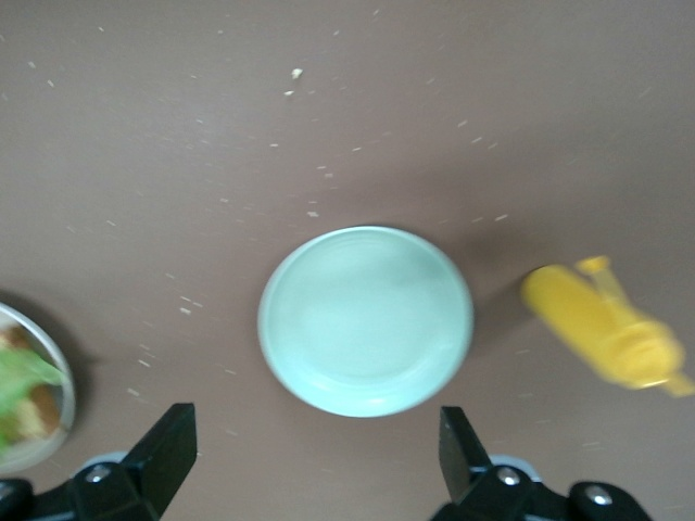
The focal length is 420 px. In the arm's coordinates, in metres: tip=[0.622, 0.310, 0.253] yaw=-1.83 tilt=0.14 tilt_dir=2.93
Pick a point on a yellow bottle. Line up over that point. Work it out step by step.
Yellow bottle: at (633, 350)
Spot straight below the gripper: (334, 260)
Offset right in the picture ~ 0.201 m
Offset up in the picture ~ -0.029 m
Picture right, in the arm's axes = (cos(yaw), sin(yaw)) = (cos(-1.83), sin(-1.83)) = (-0.256, -0.967)
Picture up, in the arm's axes = (-sin(yaw), cos(yaw)) = (0.967, -0.256)
Move = offset right * picture right + offset up * picture up = 0.201 * (-0.256, -0.967) + (-0.029) * (0.967, -0.256) = (-0.079, -0.187) m
Target = tip + move = (0.622, 0.310) + (-0.079, -0.187) = (0.543, 0.123) m
Distance to move = sqrt((-0.079)**2 + (-0.187)**2) = 0.203 m
Lined up before moving (within 0.02 m)? 0.203 >= 0.02, so no
